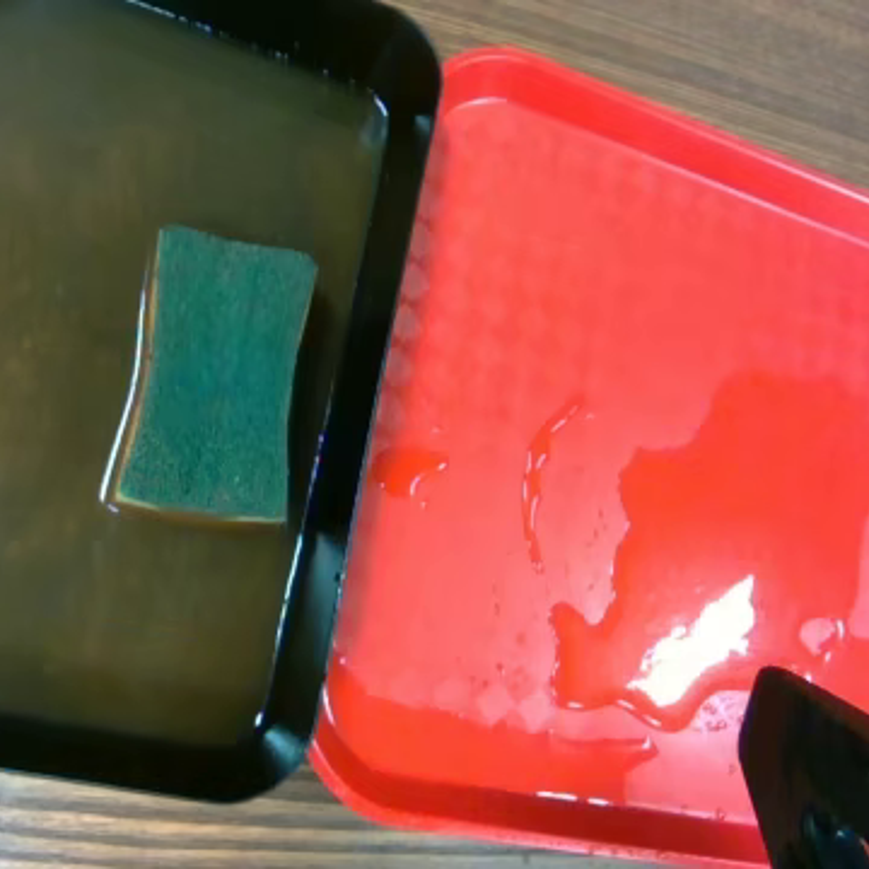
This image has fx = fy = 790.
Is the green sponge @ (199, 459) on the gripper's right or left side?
Left

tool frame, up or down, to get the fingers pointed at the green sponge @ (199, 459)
Down

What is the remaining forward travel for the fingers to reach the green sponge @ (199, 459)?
5.7 in

